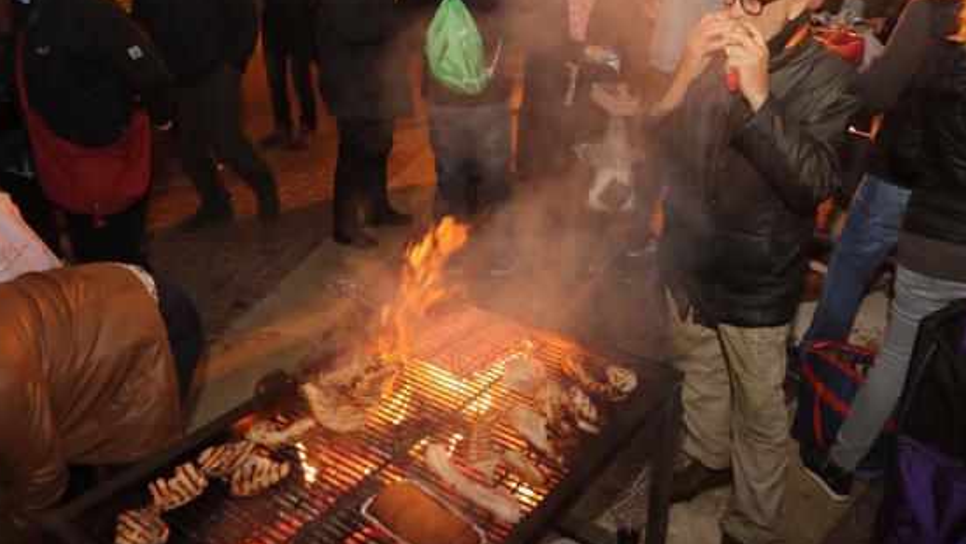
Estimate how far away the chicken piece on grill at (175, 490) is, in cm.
220.1
